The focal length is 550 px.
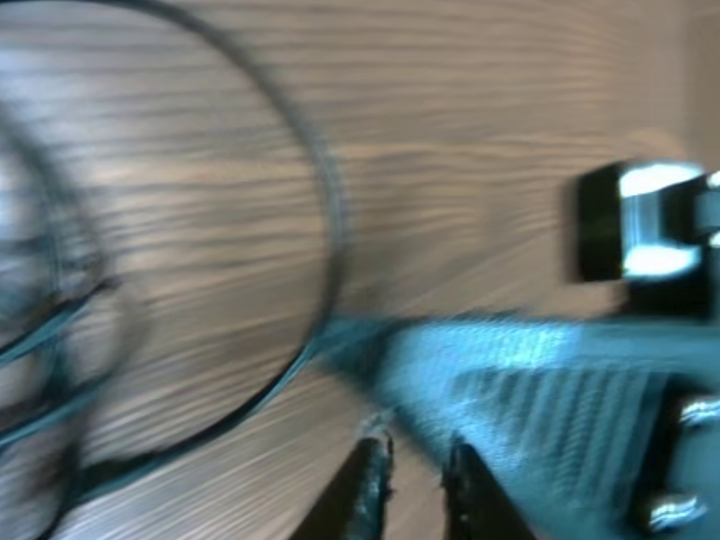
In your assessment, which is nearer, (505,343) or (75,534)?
(505,343)

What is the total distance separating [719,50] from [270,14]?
69.6 cm

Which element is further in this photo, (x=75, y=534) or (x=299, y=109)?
(x=299, y=109)

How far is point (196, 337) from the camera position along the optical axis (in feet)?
0.740

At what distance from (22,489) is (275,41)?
0.193 metres

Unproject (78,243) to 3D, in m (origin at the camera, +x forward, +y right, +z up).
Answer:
(0.195, -0.093, 0.009)

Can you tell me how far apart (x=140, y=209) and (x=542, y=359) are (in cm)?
15.8

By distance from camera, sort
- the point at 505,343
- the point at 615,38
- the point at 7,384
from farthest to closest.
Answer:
the point at 615,38 → the point at 7,384 → the point at 505,343

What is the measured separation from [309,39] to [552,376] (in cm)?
20.6

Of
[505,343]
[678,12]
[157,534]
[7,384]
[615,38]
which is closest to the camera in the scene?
[505,343]

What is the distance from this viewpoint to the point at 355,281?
11.19 inches

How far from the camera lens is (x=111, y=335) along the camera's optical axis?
0.203m

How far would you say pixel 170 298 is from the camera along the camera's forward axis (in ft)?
0.715

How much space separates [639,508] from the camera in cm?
10.6

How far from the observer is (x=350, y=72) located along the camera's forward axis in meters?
0.278

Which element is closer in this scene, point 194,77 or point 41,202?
point 41,202

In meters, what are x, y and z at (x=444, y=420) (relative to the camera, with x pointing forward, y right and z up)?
(0.106, 0.016, -0.029)

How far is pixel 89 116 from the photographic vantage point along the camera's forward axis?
0.196 m

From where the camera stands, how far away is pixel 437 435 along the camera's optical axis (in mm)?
106

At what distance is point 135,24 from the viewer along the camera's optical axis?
0.673 feet

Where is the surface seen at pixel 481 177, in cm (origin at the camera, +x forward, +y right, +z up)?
(36.1, 8.1, 6.2)

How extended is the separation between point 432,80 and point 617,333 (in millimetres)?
246

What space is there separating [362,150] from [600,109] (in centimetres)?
32.1
